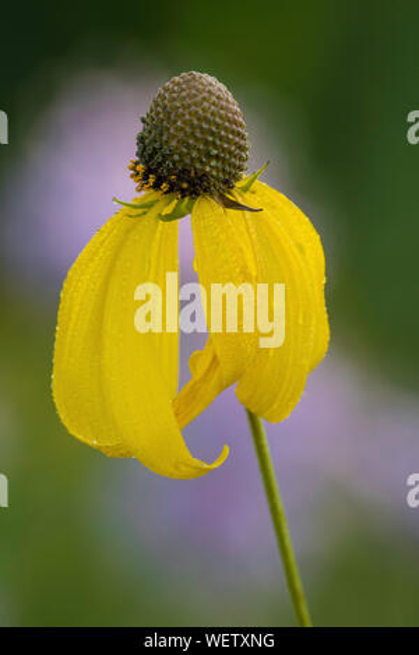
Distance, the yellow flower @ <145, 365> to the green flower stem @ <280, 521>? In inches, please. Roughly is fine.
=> 1 inch
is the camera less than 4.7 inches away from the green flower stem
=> no
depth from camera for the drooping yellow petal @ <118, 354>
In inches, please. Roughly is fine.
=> 6 inches
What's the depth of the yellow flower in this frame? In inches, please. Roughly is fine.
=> 6 inches
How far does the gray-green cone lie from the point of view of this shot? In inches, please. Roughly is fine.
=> 7 inches
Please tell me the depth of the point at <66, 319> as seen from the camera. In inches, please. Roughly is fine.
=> 6 inches
